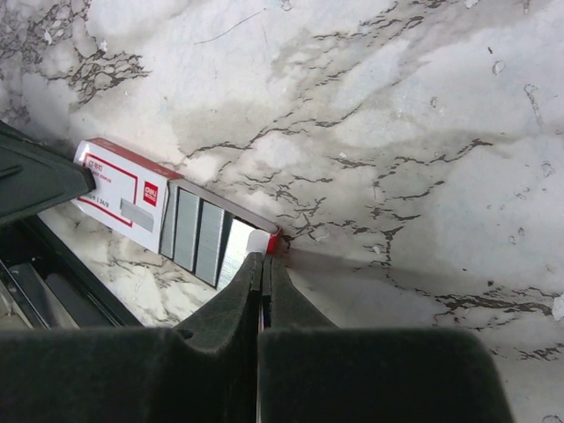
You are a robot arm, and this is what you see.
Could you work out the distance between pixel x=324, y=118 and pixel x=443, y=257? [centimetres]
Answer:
6.2 cm
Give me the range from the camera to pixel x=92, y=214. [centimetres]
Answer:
21.1 cm
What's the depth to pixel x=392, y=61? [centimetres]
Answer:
12.1 cm
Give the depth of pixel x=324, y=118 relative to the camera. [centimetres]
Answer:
13.7 cm
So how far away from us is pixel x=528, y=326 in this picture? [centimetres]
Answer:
11.2 cm
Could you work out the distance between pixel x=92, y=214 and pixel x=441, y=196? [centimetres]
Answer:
18.0 cm
